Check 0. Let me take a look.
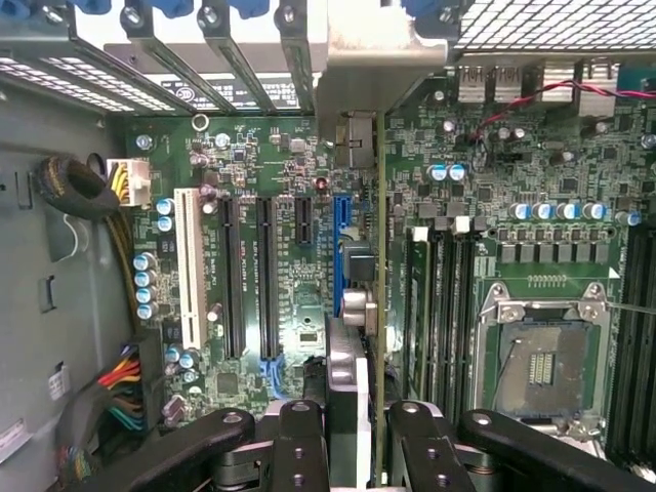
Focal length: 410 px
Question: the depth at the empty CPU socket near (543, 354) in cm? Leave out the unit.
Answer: 23.1

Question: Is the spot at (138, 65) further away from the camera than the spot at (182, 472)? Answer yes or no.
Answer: Yes.

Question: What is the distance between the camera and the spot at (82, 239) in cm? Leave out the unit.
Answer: 17.9

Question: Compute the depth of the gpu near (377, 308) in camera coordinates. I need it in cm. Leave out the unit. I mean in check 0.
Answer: 12.6

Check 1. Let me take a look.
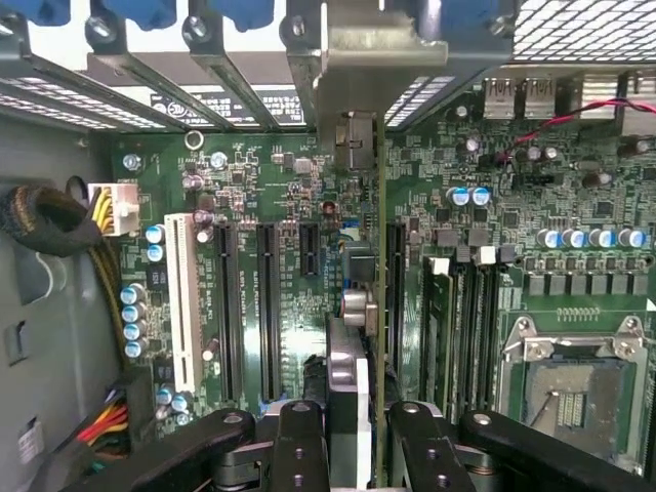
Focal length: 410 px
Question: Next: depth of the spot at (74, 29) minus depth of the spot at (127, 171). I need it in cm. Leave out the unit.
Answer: -11.1

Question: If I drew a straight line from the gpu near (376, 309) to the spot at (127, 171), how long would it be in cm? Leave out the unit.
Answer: 14.2

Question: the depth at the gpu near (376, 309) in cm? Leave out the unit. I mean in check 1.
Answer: 12.6

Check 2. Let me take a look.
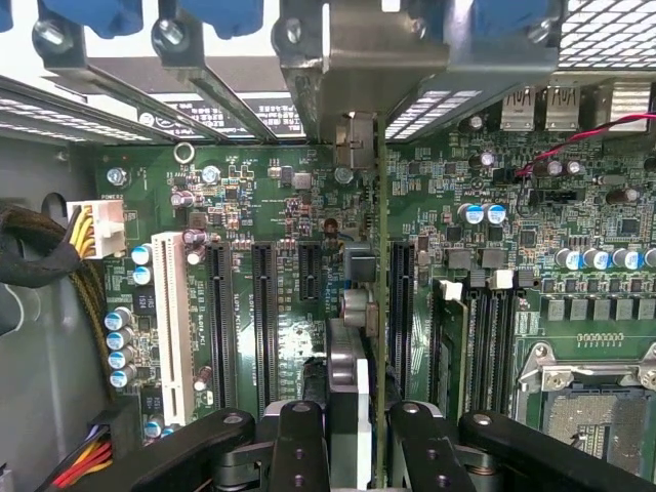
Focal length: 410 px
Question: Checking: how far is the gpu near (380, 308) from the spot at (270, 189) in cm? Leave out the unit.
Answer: 8.4

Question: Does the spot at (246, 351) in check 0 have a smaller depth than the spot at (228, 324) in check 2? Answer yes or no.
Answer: No.

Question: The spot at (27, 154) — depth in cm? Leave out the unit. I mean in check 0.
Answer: 15.4

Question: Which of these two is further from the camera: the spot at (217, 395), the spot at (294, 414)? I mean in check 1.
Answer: spot at (217, 395)

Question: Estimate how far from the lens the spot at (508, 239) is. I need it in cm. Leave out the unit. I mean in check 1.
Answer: 19.8

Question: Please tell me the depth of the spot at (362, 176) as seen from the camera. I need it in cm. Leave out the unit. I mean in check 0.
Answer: 21.7

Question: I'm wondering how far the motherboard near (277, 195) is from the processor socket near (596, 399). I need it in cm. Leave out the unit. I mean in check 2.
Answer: 17.9

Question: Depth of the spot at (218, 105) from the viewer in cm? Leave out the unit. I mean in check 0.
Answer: 19.3

